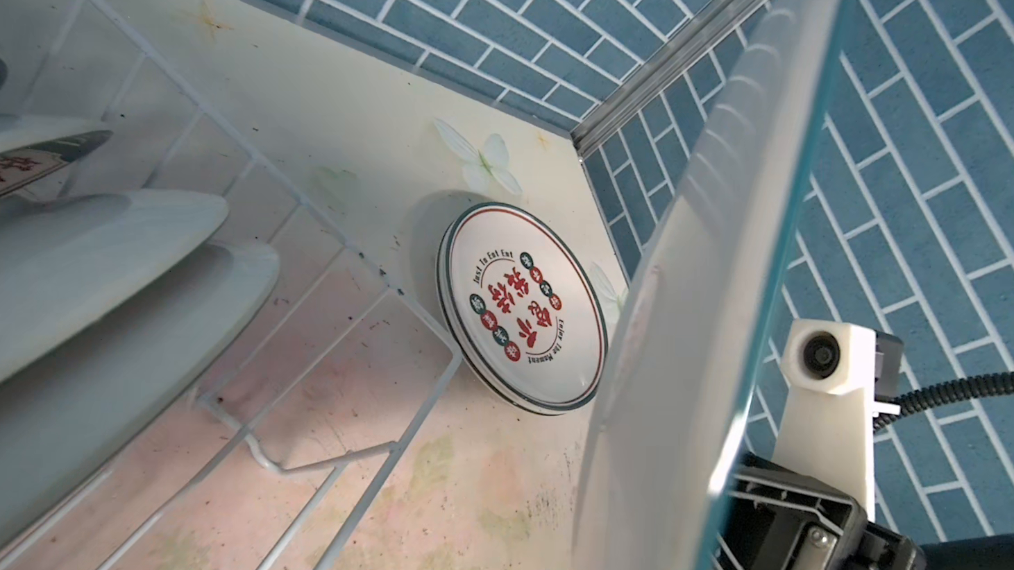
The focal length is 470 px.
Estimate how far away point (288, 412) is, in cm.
28.5
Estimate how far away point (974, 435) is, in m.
0.498
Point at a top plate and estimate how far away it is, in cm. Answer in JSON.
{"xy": [517, 292], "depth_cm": 45.2}
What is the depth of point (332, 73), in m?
0.411
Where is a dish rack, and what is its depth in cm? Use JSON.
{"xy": [78, 44], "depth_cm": 27.9}
